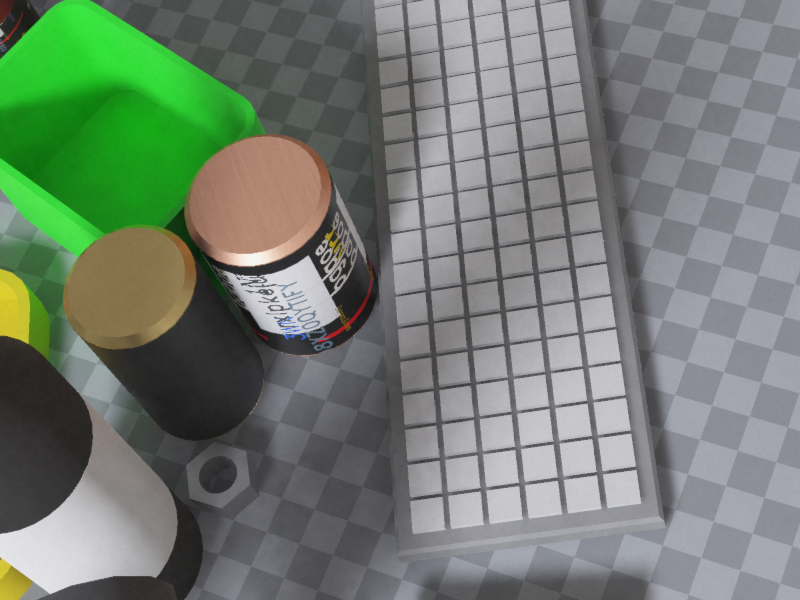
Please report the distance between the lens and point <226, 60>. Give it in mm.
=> 956 millimeters or so.
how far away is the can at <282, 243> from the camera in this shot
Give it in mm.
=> I'd estimate 757 millimeters.
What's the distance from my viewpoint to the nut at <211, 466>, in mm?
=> 824 millimeters or so.
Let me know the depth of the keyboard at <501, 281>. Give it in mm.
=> 833 millimeters or so.
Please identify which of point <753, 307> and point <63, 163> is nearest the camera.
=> It's point <753, 307>.
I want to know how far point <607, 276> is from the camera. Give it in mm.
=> 818 millimeters from the camera.
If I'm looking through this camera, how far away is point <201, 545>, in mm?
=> Maybe 813 millimeters.
